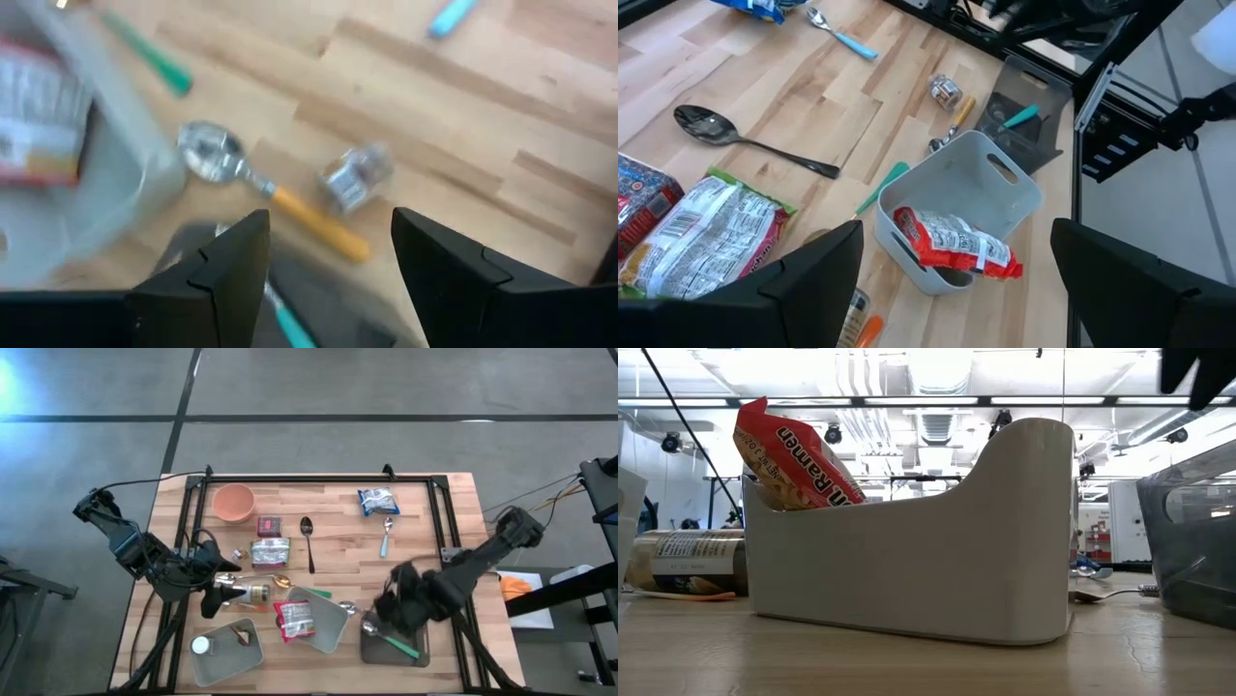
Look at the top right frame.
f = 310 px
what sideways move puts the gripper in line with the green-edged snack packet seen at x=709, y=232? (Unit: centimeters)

22.5 left

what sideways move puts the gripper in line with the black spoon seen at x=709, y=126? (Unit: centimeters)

27.6 left

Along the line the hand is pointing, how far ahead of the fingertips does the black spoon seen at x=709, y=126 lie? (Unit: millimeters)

275

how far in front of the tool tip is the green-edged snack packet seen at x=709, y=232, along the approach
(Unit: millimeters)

169

